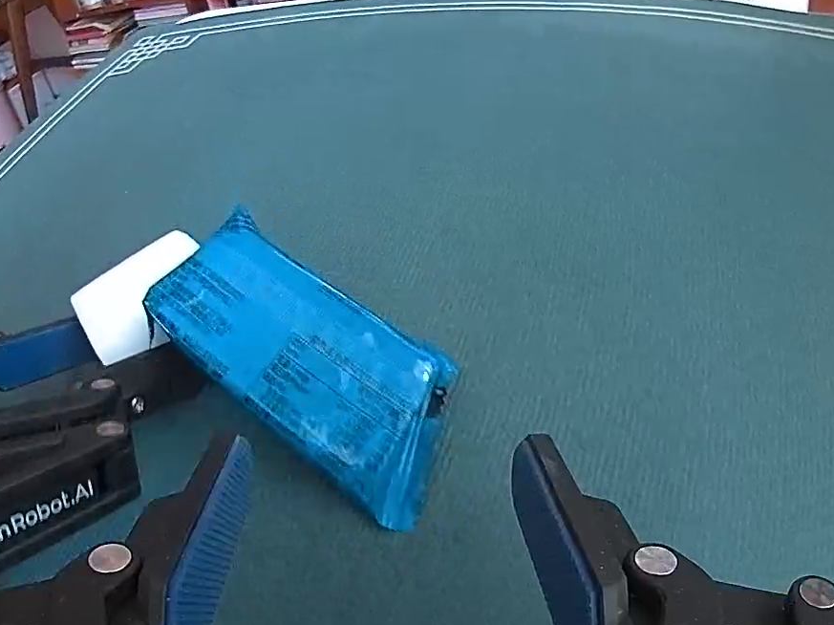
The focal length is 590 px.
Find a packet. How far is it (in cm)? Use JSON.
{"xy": [301, 369], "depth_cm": 15.6}
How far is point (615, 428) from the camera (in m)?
0.156
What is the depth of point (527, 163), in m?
0.246
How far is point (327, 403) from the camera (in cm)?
15.2
